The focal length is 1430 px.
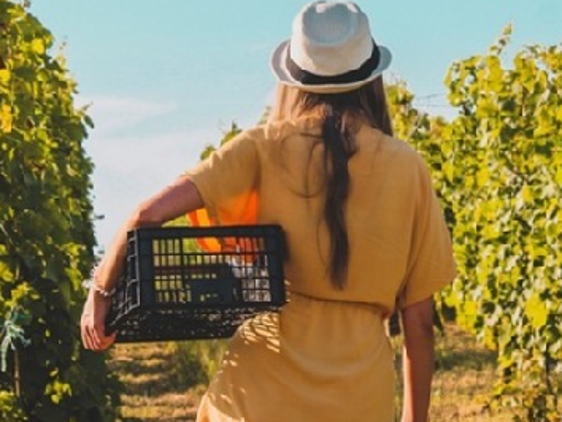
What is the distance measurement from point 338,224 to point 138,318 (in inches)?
18.5

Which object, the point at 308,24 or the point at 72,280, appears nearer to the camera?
the point at 308,24

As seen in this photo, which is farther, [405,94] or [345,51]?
[405,94]

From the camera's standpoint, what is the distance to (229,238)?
3034mm

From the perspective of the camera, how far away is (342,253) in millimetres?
3076

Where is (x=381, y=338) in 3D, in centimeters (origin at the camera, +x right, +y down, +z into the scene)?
(22, 28, 319)

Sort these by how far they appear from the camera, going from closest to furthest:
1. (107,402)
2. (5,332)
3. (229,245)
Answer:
(229,245), (5,332), (107,402)

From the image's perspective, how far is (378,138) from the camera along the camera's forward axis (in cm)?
316

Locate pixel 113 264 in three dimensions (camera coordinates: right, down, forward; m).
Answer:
(-0.35, 0.11, 3.03)

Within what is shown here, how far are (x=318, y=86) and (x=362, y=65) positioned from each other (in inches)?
4.5

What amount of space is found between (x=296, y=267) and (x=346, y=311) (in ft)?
0.53

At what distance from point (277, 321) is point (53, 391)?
2493mm

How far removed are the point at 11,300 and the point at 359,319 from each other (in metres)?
2.24

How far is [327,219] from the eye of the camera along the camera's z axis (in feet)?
10.1

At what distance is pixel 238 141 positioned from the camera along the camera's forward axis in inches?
122

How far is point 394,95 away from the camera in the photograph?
1411 centimetres

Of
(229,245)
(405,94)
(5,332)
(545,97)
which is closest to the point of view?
(229,245)

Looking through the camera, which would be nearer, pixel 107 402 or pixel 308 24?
pixel 308 24

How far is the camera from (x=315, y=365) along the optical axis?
3088mm

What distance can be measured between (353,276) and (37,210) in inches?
89.0

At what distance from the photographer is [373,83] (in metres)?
3.25

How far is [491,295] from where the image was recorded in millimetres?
10391

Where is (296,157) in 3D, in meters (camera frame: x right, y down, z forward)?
(0.03, -0.12, 3.11)
